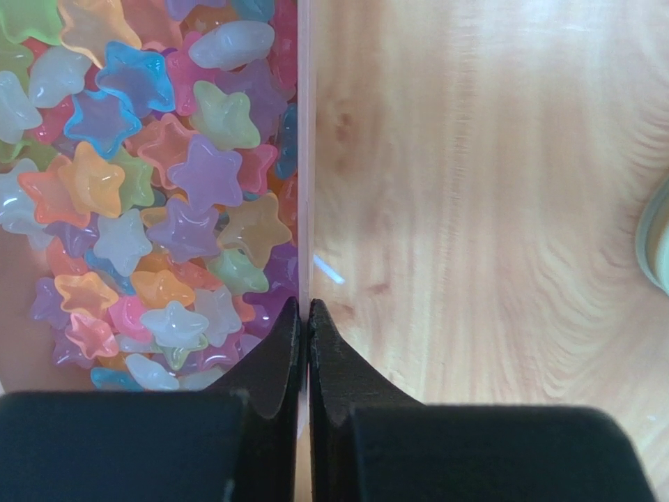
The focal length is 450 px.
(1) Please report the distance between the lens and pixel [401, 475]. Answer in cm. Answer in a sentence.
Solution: Measured from the camera, pixel [401, 475] is 3.0 cm away.
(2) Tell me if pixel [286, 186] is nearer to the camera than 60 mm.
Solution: no
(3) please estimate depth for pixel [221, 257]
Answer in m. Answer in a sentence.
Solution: The distance from the camera to pixel [221, 257] is 0.151 m.
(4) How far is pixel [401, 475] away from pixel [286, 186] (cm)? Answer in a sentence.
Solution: The 3D distance between pixel [401, 475] and pixel [286, 186] comes to 11.9 cm.
